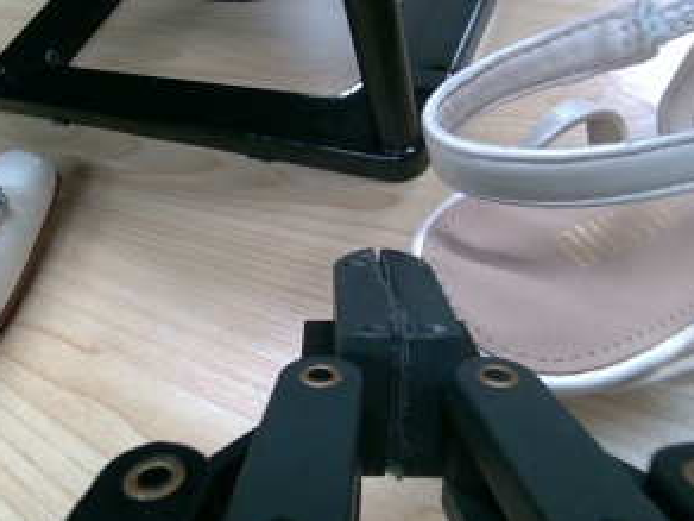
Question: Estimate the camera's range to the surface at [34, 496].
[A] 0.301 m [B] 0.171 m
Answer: B

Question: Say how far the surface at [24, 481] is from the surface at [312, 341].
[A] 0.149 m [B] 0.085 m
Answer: A

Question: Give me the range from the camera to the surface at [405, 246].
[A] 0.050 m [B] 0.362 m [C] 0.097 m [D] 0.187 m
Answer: D

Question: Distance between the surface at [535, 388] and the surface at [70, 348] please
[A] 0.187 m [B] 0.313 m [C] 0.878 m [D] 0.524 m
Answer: A

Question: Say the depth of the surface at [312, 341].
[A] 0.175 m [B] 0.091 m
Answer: B

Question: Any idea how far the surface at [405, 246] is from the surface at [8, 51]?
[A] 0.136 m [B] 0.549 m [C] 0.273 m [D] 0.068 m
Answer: C

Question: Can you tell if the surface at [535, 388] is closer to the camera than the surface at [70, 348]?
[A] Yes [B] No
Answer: A

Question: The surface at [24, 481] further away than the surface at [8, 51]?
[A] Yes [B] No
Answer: B

